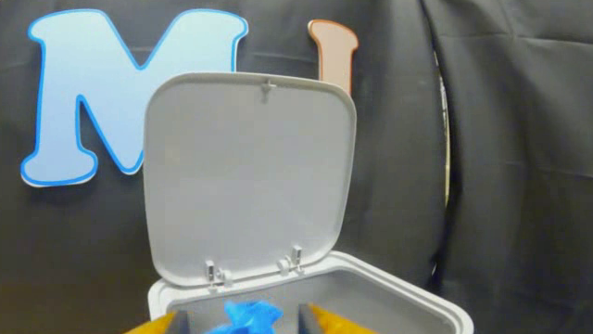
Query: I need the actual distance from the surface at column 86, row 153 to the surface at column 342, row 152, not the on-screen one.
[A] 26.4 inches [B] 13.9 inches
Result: B
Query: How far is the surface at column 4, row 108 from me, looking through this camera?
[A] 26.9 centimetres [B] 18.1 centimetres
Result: A
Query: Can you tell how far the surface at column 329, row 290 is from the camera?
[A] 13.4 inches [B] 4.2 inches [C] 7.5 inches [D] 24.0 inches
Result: A
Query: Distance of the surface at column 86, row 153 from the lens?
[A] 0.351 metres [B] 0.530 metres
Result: A
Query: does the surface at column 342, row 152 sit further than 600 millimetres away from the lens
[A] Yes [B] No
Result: B
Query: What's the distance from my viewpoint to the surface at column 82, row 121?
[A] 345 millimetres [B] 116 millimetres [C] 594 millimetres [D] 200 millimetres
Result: A
